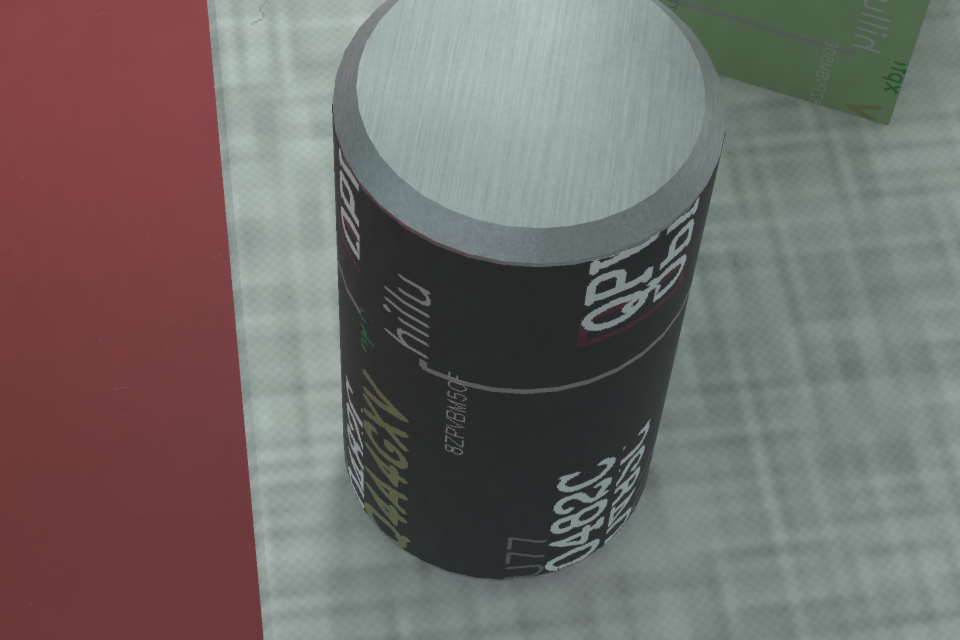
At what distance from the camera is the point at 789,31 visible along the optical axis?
47.3 centimetres

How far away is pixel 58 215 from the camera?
4.386 feet

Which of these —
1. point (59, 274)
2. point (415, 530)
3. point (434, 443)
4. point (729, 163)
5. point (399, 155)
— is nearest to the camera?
point (399, 155)

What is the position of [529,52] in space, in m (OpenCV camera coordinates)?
(0.008, -0.045, 0.335)

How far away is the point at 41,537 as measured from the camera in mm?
1205

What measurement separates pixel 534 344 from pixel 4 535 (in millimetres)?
926

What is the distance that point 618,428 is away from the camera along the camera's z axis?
0.37m

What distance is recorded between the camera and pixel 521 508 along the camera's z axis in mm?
385

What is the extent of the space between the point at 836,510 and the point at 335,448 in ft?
0.36

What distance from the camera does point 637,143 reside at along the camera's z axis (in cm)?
32.5

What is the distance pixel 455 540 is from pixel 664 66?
11.4 cm

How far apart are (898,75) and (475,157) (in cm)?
18.2

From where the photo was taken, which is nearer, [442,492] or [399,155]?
[399,155]

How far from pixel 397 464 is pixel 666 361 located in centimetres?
5.6

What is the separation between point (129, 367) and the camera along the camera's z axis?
1273 millimetres

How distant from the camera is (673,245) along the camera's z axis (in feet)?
1.08

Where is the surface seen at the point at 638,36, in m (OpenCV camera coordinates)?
(0.027, -0.048, 0.338)

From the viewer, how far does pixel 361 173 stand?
12.74 inches

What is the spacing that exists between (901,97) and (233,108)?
6.46 inches

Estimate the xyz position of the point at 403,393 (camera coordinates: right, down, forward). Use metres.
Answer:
(-0.014, 0.013, 0.362)

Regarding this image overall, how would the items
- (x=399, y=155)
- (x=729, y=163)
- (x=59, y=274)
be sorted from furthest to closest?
1. (x=59, y=274)
2. (x=729, y=163)
3. (x=399, y=155)

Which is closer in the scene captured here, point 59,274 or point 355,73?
point 355,73

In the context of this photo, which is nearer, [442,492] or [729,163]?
[442,492]
